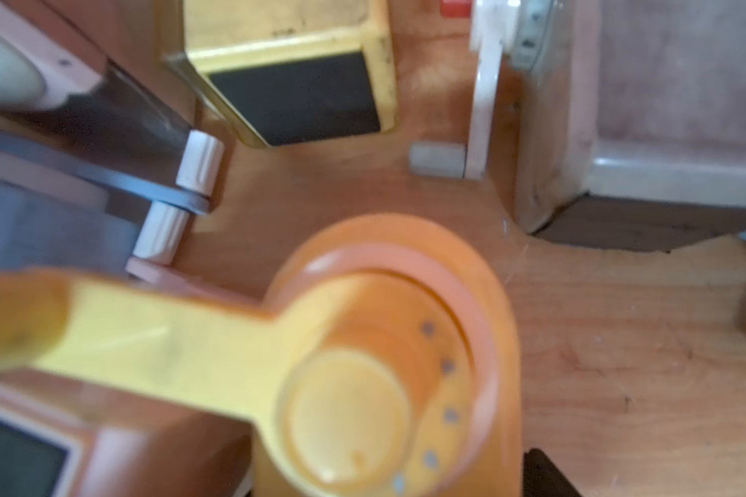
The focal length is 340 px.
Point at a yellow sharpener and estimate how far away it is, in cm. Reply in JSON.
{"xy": [279, 49], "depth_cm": 8.4}
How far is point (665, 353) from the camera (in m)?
0.113
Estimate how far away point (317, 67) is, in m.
0.090
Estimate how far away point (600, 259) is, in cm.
11.7
